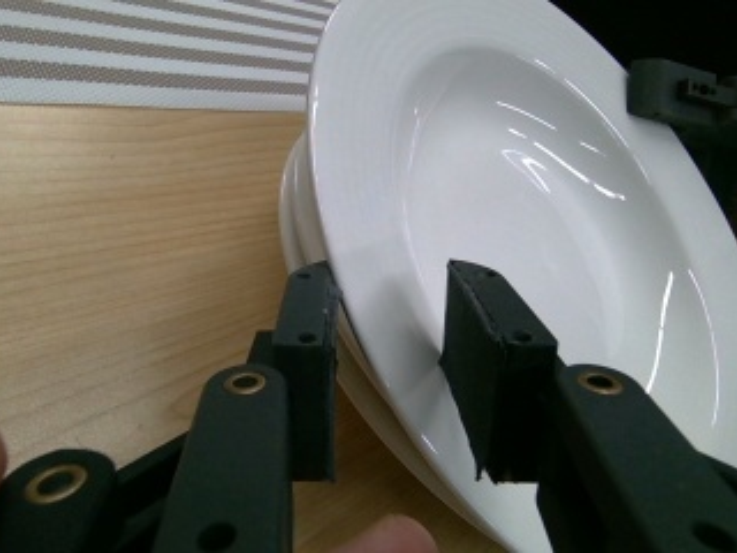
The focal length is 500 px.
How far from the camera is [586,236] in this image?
21.5 cm

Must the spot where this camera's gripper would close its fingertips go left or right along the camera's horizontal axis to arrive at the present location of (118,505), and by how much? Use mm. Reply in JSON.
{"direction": "left", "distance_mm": 35}

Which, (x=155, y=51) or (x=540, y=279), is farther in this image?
(x=155, y=51)

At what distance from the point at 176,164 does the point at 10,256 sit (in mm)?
74

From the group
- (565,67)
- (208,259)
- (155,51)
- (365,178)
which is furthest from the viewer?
(155,51)

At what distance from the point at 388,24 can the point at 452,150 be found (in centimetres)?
5.4

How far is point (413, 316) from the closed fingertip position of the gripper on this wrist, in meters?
0.006

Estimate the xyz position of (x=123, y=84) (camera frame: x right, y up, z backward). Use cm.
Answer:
(-10.6, 8.3, -21.0)

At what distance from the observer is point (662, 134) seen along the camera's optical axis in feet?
0.741

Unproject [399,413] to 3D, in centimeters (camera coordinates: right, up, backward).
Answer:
(0.6, -2.6, -9.7)

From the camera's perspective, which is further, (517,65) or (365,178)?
(517,65)

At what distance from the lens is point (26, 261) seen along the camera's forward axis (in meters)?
0.141

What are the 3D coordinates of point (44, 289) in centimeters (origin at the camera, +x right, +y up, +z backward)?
(-9.3, -0.4, -13.9)

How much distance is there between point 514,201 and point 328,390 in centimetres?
15.0

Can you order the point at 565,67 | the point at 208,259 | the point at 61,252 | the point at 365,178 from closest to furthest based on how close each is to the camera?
the point at 365,178 < the point at 61,252 < the point at 208,259 < the point at 565,67

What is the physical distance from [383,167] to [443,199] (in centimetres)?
5.9

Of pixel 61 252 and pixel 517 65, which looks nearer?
pixel 61 252

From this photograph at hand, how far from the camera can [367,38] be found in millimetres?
144

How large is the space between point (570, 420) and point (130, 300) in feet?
0.432

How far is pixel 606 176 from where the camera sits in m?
0.217

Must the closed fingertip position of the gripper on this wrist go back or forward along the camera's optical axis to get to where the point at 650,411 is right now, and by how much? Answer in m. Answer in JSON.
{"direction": "back", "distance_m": 0.049}

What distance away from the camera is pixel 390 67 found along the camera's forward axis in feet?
0.492

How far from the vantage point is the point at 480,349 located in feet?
0.272

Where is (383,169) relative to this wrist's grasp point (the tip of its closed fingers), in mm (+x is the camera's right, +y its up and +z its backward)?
(-1, 35, -15)

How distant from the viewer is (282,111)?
26.1cm

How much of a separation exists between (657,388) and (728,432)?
2.6cm

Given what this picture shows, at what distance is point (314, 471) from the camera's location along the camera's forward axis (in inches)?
3.08
